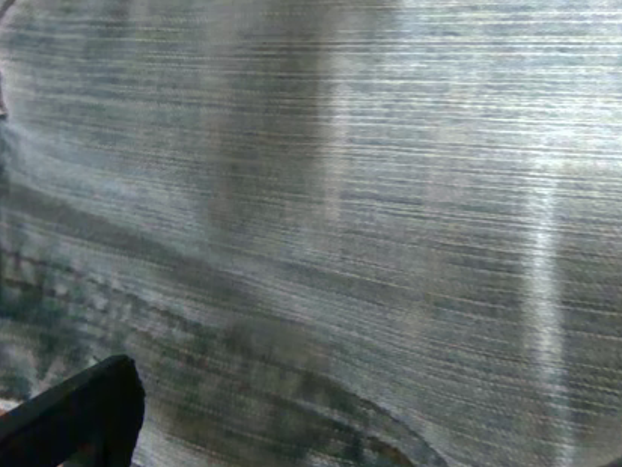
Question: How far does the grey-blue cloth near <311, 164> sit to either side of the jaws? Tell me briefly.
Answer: Just about 1.2 centimetres to the left.

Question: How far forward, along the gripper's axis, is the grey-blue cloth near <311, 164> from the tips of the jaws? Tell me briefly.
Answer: 1.9 centimetres more.

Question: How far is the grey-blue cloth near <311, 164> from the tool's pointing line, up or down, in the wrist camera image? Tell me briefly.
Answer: Shift 3.8 centimetres up to line up.

